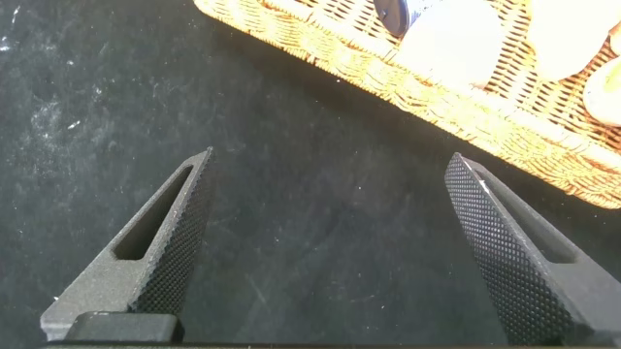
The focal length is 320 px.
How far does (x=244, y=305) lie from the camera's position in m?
0.24

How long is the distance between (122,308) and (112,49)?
285 mm

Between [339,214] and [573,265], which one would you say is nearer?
[573,265]

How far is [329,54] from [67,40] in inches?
9.38

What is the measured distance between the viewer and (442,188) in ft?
0.81

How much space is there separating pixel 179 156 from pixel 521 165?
10.68 inches

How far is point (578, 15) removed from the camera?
210mm

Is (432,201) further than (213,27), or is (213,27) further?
(213,27)

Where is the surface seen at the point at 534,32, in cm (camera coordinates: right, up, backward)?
(16.4, 10.6, -22.6)

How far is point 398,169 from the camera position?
9.84 inches

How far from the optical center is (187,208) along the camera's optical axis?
3.81 inches

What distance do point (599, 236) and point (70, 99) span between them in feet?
1.46

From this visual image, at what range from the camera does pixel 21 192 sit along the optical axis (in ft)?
0.87

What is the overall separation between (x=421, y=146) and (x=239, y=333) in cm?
20.4

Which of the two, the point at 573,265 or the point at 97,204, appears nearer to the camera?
the point at 573,265

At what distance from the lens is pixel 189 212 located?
9.8 cm

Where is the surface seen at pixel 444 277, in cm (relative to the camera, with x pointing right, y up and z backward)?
(10.3, -7.6, -23.7)

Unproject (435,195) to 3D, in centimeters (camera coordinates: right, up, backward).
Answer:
(9.9, -1.4, -24.6)

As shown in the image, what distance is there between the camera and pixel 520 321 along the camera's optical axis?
8.4 cm

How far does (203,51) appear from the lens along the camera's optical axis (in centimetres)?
27.1

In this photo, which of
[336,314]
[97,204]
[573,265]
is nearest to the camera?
[573,265]

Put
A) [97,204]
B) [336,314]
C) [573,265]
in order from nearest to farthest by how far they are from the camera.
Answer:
[573,265] → [336,314] → [97,204]

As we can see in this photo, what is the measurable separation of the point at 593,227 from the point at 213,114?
31.0 cm
